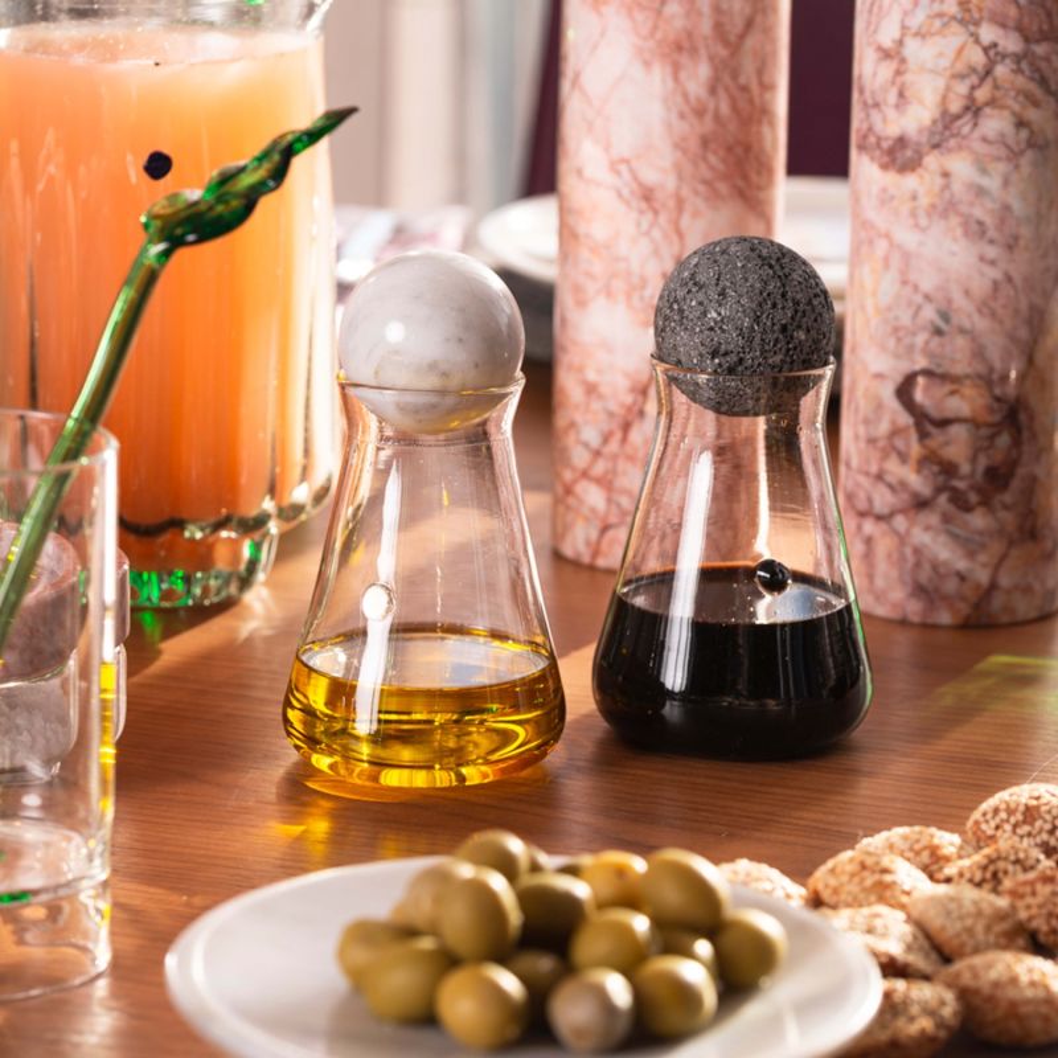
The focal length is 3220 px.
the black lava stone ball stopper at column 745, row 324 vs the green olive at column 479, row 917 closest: The green olive.
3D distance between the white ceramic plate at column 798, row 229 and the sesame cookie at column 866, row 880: 30 inches.
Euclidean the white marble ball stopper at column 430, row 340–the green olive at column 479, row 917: 9 inches.
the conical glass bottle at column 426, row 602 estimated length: 5 inches.
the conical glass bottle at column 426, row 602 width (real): 3 inches.
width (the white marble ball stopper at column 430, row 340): 2 inches.
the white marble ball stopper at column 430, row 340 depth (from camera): 36 inches.
